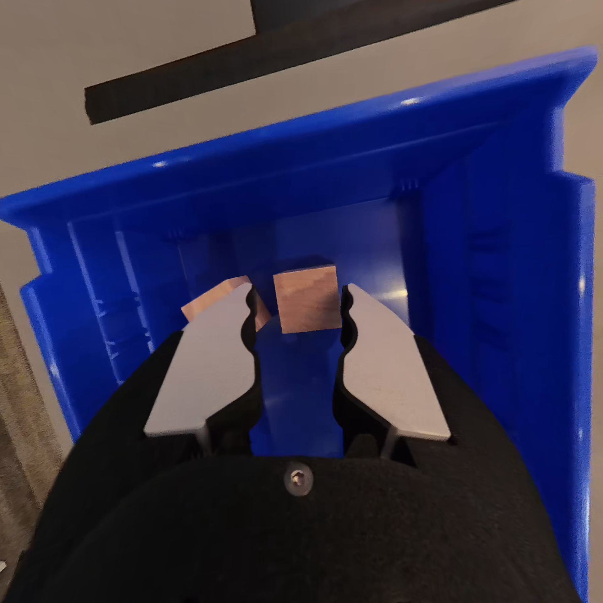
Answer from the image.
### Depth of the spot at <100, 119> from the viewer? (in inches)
7.5 inches

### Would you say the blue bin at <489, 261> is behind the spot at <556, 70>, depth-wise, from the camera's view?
Yep

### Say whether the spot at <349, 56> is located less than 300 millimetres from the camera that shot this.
Yep

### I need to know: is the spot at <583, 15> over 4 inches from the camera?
Yep

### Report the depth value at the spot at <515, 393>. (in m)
0.115 metres

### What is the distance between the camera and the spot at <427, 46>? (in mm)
157 millimetres

